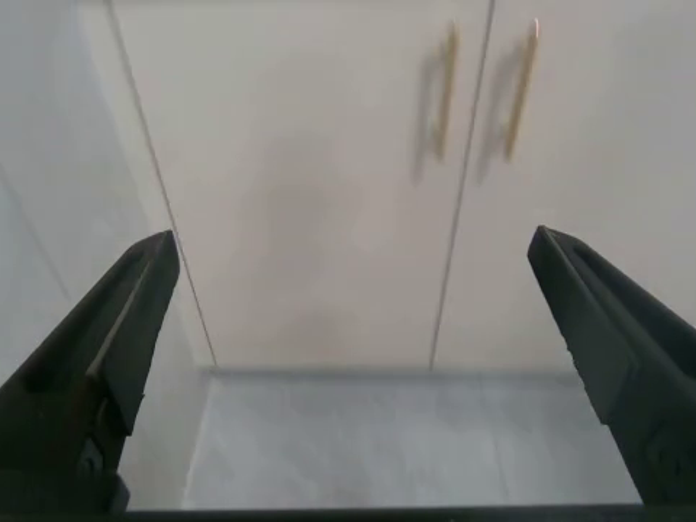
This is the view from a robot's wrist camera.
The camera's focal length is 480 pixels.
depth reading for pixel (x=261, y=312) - 78 centimeters.
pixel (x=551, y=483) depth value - 85 centimeters.
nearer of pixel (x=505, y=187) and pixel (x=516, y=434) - Pixel (x=505, y=187).
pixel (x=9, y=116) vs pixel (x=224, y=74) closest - Pixel (x=9, y=116).
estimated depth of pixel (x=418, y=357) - 86 centimeters.
